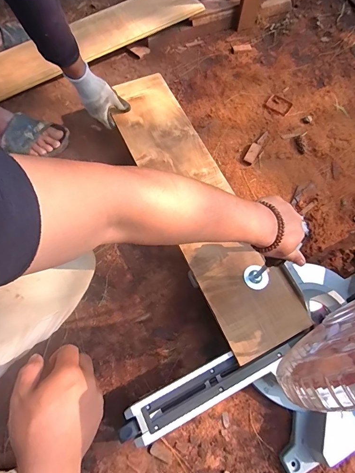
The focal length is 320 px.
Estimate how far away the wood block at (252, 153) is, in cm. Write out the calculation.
Edge pixels: (257, 143), (246, 163)
Real span ≈ 6.3 cm
Apparent span = √((257 - 246)² + (163 - 143)²) = 23 px
Depth = focal length × real span / apparent span = 320 × 6.3 / 23 = 87.7 cm
